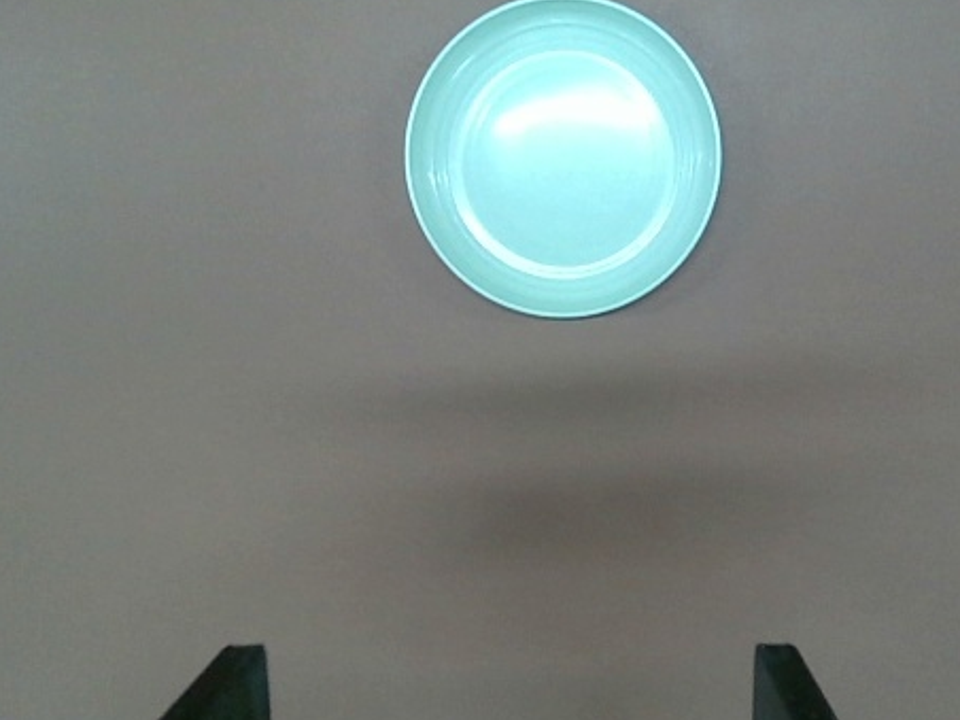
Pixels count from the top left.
I need to move sideways to line up with the green plate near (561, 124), and the move is 0.7 cm right.
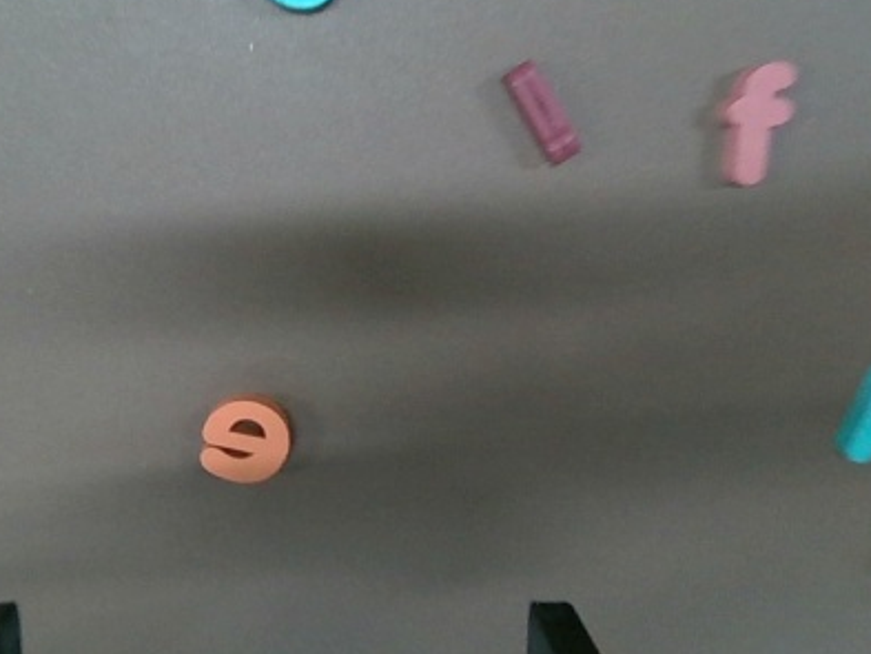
I need to move sideways to line up with the orange letter near (238, 453), and the move is 1.7 cm left.
